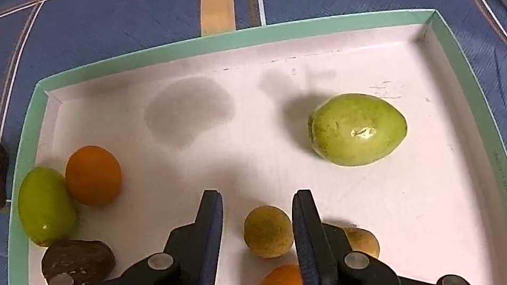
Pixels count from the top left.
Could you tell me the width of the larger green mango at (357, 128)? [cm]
3.8 cm
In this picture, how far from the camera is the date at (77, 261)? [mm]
147 mm
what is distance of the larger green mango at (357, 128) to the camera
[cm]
15.5 cm
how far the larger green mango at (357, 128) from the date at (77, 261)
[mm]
164 mm
